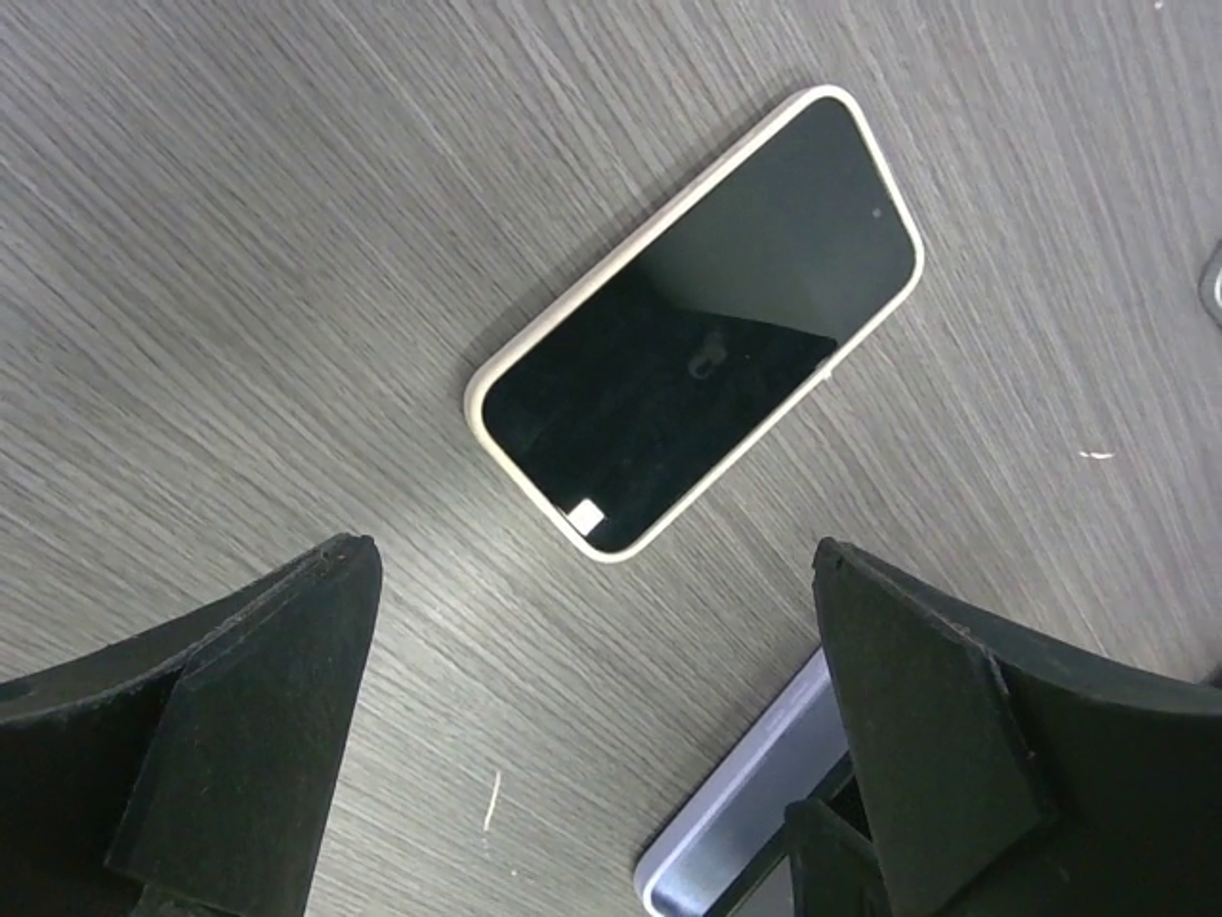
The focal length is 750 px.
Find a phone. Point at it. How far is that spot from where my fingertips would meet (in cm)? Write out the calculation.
Where the fingertips would meet: at (596, 554), depth ≈ 14.9 cm
Phone: at (732, 304), depth ≈ 22.4 cm
Ahead = object depth − fingertip depth = 22.4 − 14.9 = 7.5 cm
Right of the fingertips ≈ 3.9 cm
Down from the fingertips ≈ -6.5 cm
Straight-line distance = √(ahead² + right² + down²) = √(7.5² + 3.9² + (-6.5)²) = 10.7 cm
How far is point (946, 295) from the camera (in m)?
0.271
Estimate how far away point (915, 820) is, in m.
0.101
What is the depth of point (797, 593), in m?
0.283
